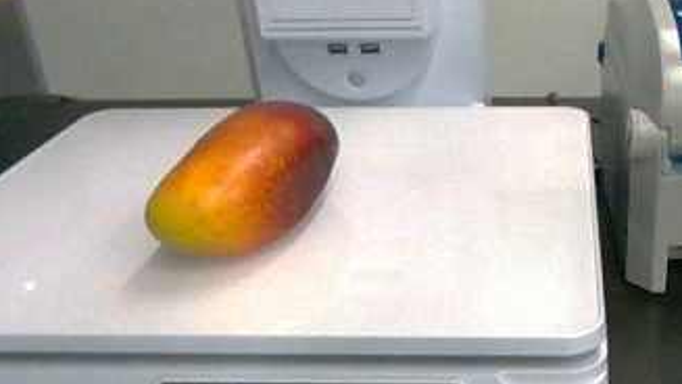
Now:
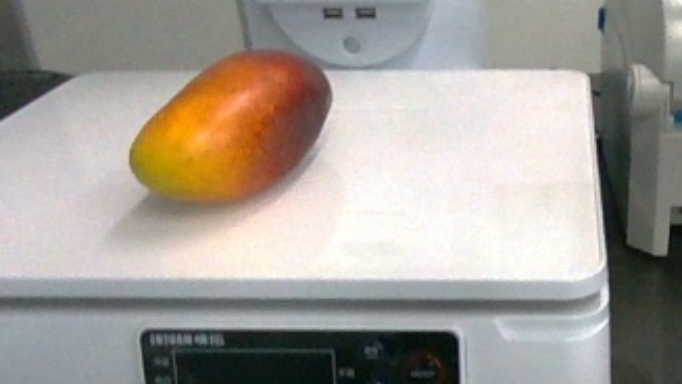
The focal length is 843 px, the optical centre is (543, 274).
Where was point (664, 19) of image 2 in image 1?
[661, 66]
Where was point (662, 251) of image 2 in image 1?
[660, 288]
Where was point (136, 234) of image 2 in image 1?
[151, 288]
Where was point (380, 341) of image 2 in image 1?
out of view
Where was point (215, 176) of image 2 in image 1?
[228, 232]
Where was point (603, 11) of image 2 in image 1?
[602, 46]
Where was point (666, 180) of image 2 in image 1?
[664, 221]
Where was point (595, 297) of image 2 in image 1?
[594, 351]
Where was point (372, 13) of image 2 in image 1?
[376, 49]
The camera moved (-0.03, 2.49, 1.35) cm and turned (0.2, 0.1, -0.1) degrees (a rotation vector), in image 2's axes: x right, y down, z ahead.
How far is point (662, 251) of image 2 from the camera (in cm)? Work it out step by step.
In image 1: (660, 288)
Lens distortion: small
With the camera's turn undone = (660, 288) rotated by (-0.2, -0.1, 0.1) degrees = (658, 291)
Shift in y = 291 - 251 = 40 px
Pixels from centre = 291 - 274 = 17 px
Depth = (focal length * move down - pixels from centre * move ahead) / shift = (843 * 2.49 - 17 * 1.35) / 40 = (2099.07 - 22.95) / 40 = 2076.12 / 40 = 51.9 cm
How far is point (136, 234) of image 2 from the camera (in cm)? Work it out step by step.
In image 1: (151, 288)
Lens distortion: small
With the camera's turn undone = (151, 288) rotated by (-0.2, -0.1, 0.1) degrees = (149, 290)
Shift in y = 290 - 234 = 56 px
Pixels from centre = 290 - 274 = 16 px
Depth = (focal length * move down - pixels from centre * move ahead) / shift = (843 * 2.49 - 16 * 1.35) / 56 = (2099.07 - 21.6) / 56 = 2077.47 / 56 = 37.1 cm
